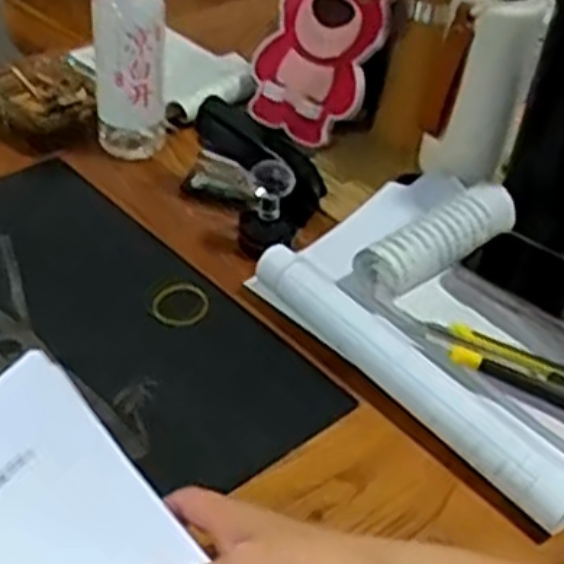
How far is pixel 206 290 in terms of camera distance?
2.391 feet

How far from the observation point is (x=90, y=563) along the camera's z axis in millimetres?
475

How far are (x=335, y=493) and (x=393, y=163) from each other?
43.0cm

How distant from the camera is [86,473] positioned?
0.50 meters

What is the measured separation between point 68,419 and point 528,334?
1.148 feet

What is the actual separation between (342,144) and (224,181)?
190 mm

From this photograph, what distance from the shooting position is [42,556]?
0.48 meters

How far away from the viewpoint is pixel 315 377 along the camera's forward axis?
0.67 meters

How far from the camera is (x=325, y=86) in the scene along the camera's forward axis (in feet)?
2.93

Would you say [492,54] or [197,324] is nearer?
[197,324]

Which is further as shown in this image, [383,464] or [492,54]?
[492,54]

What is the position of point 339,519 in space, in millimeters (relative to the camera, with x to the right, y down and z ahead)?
(36, 150, 566)

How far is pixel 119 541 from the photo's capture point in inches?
18.87

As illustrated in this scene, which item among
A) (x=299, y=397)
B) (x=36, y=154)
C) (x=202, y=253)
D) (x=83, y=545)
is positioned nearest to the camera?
(x=83, y=545)

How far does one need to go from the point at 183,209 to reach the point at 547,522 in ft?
1.35

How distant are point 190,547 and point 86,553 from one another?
59 millimetres

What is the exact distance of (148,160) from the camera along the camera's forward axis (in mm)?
876

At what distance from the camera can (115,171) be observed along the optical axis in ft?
2.80

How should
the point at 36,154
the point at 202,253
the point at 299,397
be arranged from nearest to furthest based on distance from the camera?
the point at 299,397 → the point at 202,253 → the point at 36,154

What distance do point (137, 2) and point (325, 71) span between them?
0.636 ft

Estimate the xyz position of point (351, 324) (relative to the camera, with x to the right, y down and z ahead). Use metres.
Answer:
(0.050, 0.031, 0.656)

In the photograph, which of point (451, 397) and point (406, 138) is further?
point (406, 138)

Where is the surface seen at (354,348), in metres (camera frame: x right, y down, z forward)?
(0.052, 0.048, 0.654)
